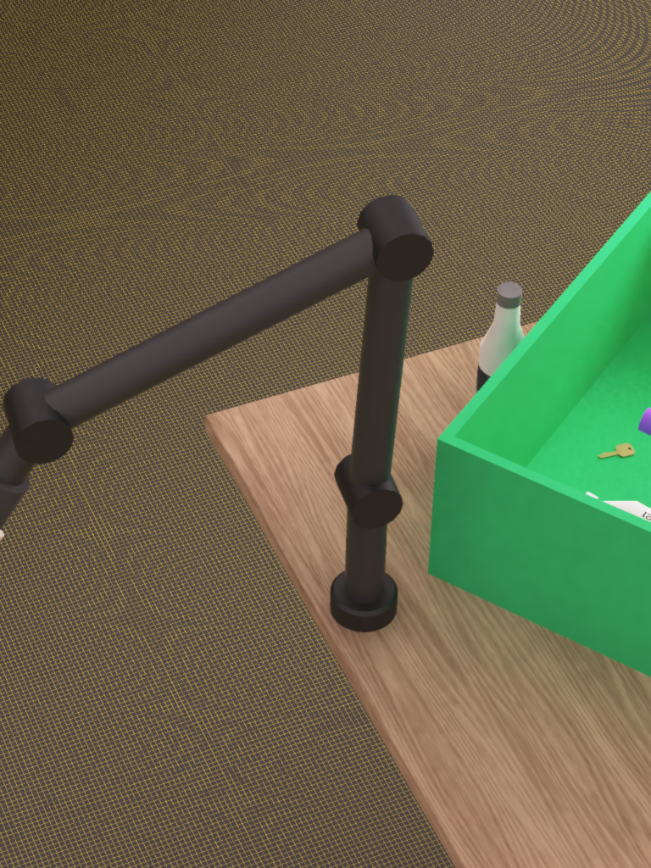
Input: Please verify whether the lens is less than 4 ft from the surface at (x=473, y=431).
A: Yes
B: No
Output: B: No
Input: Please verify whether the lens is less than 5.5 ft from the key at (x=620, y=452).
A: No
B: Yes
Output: A: No
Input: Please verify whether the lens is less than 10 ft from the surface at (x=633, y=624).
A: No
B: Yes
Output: B: Yes
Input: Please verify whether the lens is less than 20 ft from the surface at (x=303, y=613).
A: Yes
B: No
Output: A: Yes
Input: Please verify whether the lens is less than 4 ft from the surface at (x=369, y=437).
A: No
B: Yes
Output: A: No
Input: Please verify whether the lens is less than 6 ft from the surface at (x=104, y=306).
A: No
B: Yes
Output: A: No
